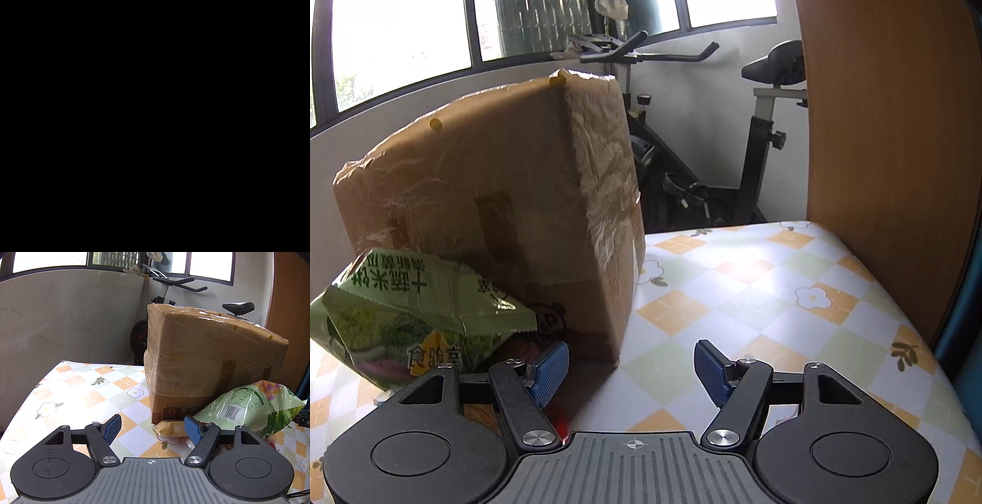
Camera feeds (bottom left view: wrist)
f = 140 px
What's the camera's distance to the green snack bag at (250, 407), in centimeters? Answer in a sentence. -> The camera is separated from the green snack bag at (250, 407) by 13.1 cm.
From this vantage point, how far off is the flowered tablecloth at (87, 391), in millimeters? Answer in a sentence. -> Seen from the camera, the flowered tablecloth at (87, 391) lies at a depth of 326 mm.
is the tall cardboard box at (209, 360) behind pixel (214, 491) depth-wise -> Yes.
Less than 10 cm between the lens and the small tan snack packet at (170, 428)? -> No.
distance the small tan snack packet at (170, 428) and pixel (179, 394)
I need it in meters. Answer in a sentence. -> The vector from the small tan snack packet at (170, 428) to pixel (179, 394) has a length of 0.056 m.
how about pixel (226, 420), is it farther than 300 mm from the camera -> No.
